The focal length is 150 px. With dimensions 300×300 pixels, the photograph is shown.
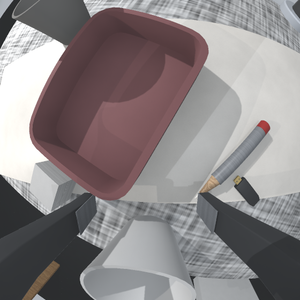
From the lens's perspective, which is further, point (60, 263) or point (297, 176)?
point (60, 263)

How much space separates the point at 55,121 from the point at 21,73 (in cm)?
14.5

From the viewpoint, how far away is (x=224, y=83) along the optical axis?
0.132 metres

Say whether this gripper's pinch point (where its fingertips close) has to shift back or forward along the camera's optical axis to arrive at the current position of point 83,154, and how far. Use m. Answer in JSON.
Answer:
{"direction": "forward", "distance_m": 0.029}

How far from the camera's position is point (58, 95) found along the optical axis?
0.421 feet

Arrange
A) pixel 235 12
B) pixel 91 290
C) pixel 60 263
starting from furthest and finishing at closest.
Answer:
pixel 60 263
pixel 235 12
pixel 91 290

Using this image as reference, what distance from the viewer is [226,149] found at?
13.9cm

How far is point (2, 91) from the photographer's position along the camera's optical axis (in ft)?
0.542

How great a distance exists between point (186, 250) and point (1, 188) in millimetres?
2314

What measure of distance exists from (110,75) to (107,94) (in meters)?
0.023

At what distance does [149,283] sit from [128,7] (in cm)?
34.4

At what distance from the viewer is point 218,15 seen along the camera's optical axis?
4.84 inches

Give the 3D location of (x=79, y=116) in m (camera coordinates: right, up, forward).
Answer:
(-0.079, 0.037, 0.148)

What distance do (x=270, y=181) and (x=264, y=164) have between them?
0.027m

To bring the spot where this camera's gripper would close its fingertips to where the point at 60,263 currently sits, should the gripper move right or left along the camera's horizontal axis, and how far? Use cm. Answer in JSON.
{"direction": "left", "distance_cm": 108.6}

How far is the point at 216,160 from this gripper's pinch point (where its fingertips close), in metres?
0.083

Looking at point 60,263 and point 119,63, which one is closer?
point 119,63

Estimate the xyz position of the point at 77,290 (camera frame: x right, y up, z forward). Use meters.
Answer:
(-1.047, -2.028, 1.225)

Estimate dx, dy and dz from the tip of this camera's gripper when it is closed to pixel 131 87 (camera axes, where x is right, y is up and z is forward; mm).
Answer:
(-15, 111, 18)

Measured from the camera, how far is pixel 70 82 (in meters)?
0.134

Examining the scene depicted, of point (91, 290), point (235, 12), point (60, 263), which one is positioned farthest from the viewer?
point (60, 263)

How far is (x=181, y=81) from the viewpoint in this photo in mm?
134

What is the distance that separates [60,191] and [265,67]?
280 millimetres

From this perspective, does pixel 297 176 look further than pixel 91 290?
Yes

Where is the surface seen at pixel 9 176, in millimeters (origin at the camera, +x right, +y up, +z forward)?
(-254, -48, 175)

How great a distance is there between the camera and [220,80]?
0.133 metres

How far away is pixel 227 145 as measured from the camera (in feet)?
0.453
